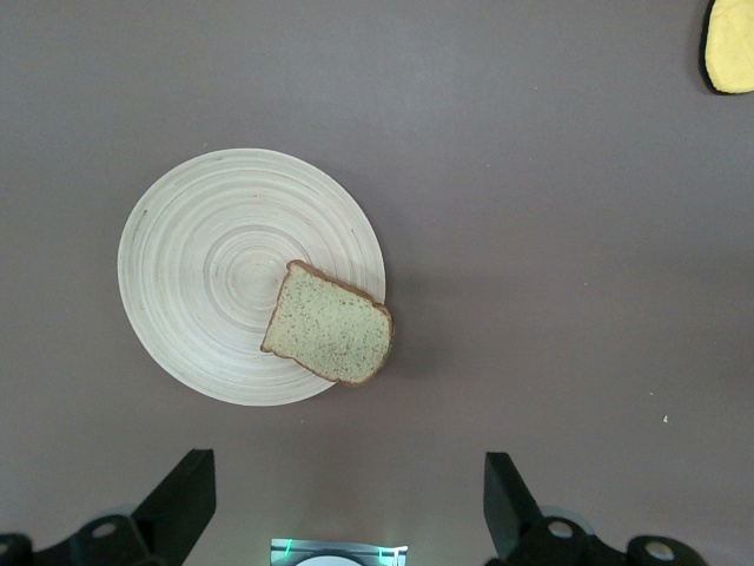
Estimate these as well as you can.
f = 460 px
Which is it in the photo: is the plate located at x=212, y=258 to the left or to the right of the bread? left
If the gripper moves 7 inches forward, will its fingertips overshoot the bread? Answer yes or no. No.
